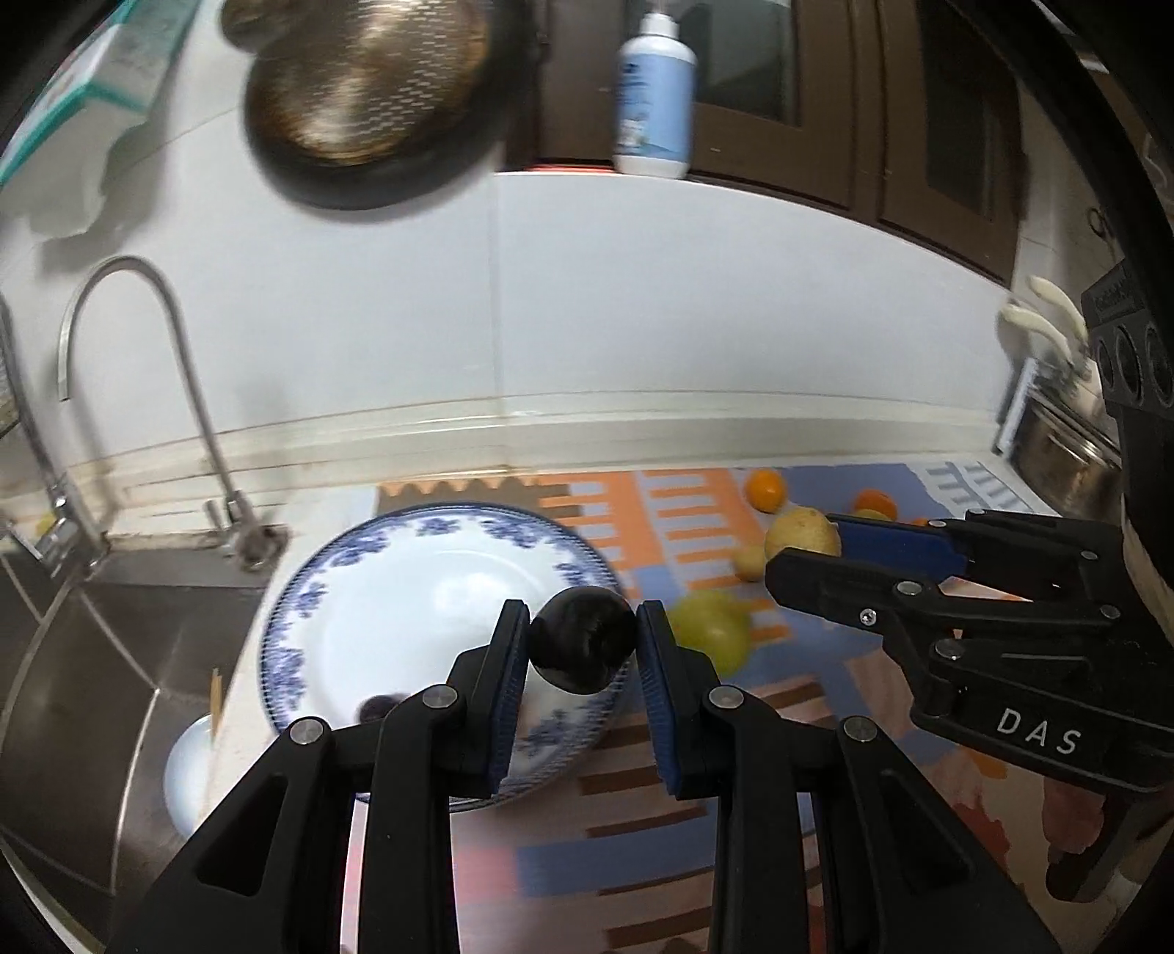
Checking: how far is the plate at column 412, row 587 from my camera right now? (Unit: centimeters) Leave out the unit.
26.8

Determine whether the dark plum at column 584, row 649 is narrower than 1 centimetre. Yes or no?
No

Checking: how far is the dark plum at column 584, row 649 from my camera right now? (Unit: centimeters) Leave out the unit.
11.2

